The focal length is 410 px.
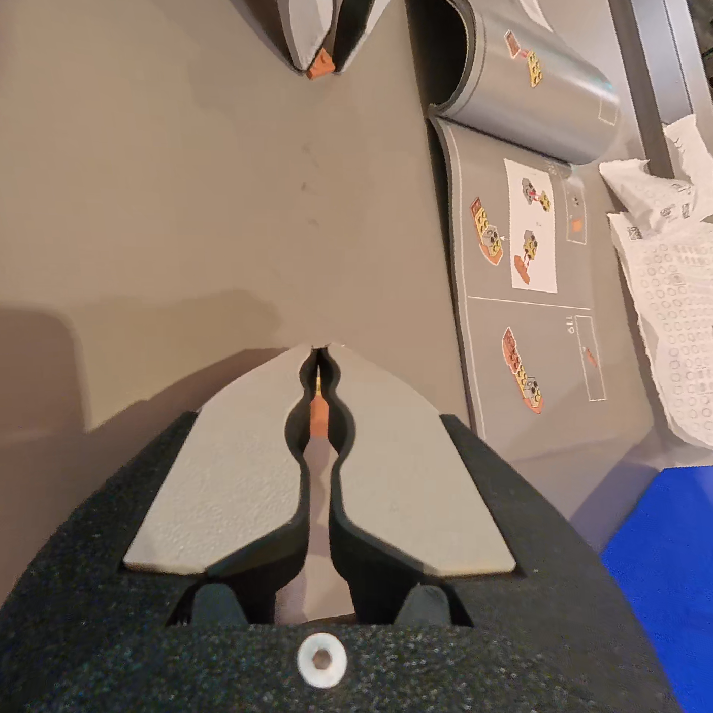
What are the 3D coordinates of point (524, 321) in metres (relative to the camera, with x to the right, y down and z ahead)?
(0.095, -0.019, 0.247)

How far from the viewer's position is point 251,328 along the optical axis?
158mm

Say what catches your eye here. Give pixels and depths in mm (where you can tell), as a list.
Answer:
- thin tan plate (318,379)
- orange plate (319,69): 201 mm

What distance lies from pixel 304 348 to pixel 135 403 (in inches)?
2.44

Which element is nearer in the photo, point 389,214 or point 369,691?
point 369,691

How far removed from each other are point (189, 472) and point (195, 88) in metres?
0.163

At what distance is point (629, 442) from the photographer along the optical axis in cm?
28.6

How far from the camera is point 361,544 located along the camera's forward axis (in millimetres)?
67

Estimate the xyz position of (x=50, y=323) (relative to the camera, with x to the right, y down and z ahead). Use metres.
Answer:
(-0.097, -0.010, 0.122)

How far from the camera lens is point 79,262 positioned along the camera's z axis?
5.12 inches

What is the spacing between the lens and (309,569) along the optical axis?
15.0 centimetres

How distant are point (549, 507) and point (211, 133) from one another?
0.176m

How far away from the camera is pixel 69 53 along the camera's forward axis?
14.2 centimetres

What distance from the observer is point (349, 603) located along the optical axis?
155 millimetres

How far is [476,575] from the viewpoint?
2.51 inches

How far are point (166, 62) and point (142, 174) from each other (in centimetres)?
5.2
